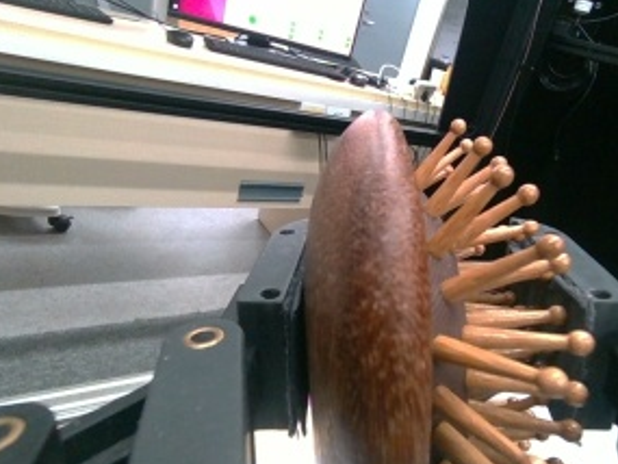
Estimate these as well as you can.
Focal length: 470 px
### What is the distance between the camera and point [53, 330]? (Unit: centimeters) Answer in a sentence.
From the lens, point [53, 330] is about 130.1 centimeters away.

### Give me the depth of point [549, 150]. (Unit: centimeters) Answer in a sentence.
Measured from the camera, point [549, 150] is 131.5 centimeters away.

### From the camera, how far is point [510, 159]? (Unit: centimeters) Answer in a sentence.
From the viewpoint of this photo, point [510, 159] is 132.0 centimeters away.

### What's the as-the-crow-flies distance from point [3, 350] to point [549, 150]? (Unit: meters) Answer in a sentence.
Measured in 3D, the distance from point [3, 350] to point [549, 150] is 1.529 meters.

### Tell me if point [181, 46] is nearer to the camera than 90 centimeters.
No.

